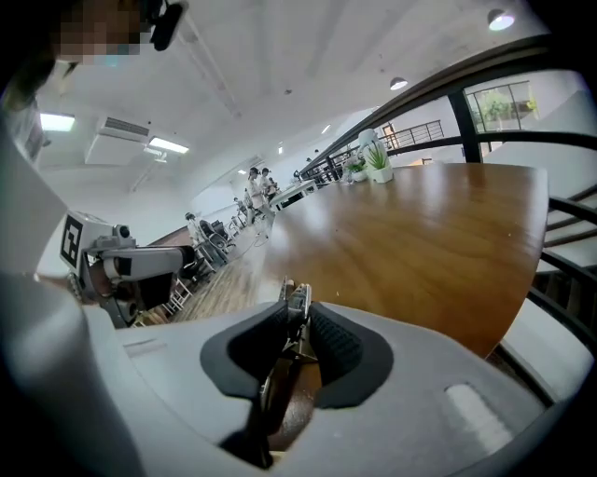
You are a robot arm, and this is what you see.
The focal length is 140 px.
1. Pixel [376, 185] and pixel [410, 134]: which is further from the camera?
Pixel [410, 134].
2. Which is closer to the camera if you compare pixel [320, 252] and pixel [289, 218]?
Pixel [320, 252].
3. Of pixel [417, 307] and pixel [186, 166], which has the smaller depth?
Pixel [417, 307].
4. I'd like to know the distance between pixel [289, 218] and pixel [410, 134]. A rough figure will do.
6032 millimetres.
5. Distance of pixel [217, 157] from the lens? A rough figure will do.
3492 millimetres.
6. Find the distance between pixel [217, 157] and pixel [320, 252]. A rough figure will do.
4601 millimetres.
